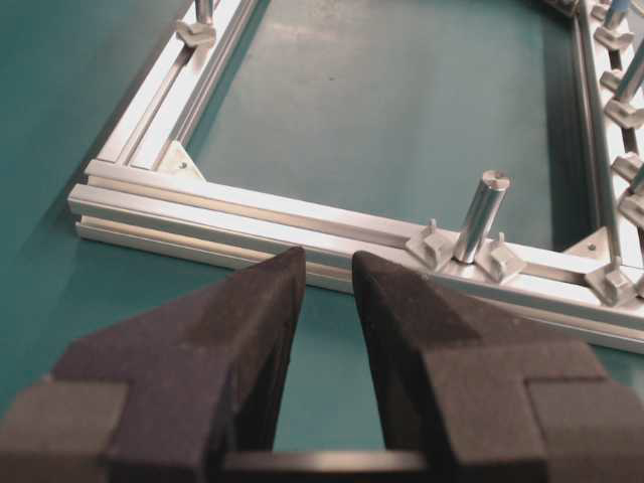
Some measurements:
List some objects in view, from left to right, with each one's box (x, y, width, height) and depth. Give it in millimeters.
silver metal clamp block: [176, 21, 40, 27], 404 mm
silver metal clamp block: [406, 219, 48, 53], 303 mm
metal cylindrical peg: [454, 170, 56, 94], 268 mm
silver metal clamp block: [475, 232, 52, 52], 301 mm
silver metal clamp block: [585, 257, 52, 50], 301 mm
silver metal clamp block: [594, 25, 40, 26], 436 mm
silver metal clamp block: [600, 69, 24, 24], 405 mm
silver metal clamp block: [605, 99, 39, 30], 385 mm
silver metal clamp block: [612, 152, 31, 31], 354 mm
metal cylindrical peg: [615, 42, 29, 61], 379 mm
silver metal clamp block: [619, 193, 25, 35], 338 mm
metal cylindrical peg: [630, 166, 14, 28], 340 mm

